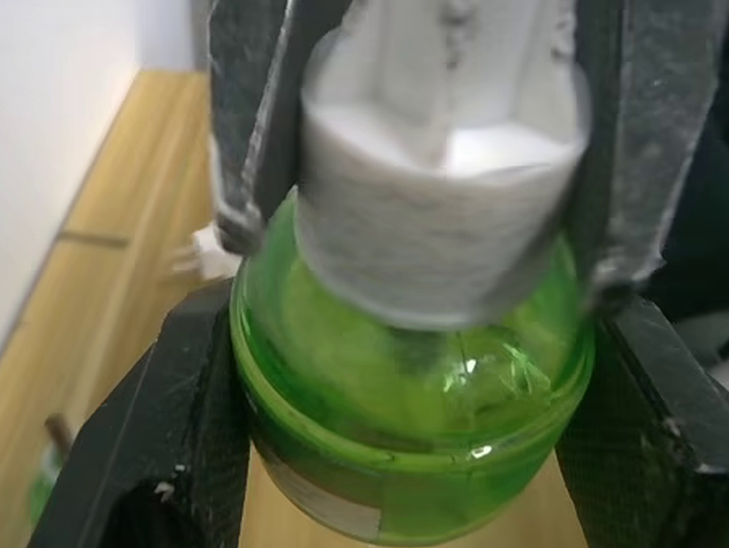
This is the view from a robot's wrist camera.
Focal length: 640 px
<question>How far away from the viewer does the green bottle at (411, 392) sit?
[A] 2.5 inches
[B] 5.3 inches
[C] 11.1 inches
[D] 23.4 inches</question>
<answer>A</answer>
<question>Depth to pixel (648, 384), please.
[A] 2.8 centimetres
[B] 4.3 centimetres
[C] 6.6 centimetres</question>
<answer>C</answer>
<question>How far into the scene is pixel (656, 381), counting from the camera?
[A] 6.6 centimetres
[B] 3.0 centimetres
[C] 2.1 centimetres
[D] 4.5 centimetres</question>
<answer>A</answer>
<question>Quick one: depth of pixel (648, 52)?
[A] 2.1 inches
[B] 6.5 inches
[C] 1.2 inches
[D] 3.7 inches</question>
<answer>A</answer>
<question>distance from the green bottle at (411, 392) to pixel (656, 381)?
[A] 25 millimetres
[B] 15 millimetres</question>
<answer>A</answer>
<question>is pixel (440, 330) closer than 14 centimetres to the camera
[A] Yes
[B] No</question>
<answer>A</answer>
